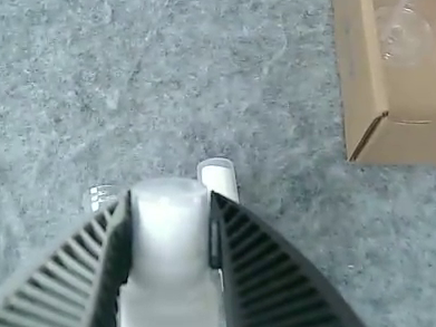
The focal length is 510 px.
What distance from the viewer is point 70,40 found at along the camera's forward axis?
0.271m

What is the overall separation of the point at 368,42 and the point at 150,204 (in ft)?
0.468

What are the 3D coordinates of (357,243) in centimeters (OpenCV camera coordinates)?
(6.5, 3.7, 24.3)

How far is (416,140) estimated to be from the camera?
0.231m

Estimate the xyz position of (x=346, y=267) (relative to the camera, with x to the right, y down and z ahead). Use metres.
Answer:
(0.059, 0.047, 0.241)

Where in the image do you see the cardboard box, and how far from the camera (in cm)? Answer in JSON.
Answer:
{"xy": [363, 68], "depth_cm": 22.7}

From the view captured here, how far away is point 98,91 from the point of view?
256mm

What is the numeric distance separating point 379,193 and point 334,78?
6.5cm

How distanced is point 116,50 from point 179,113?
0.052 meters

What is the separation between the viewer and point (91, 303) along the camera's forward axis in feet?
0.302

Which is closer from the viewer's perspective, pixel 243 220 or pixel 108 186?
pixel 243 220

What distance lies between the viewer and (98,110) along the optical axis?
0.252 meters

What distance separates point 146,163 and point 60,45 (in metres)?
0.086

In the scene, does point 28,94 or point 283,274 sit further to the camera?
point 28,94

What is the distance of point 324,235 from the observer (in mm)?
244

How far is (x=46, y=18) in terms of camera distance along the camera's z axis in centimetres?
27.8

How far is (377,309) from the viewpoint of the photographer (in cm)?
23.6
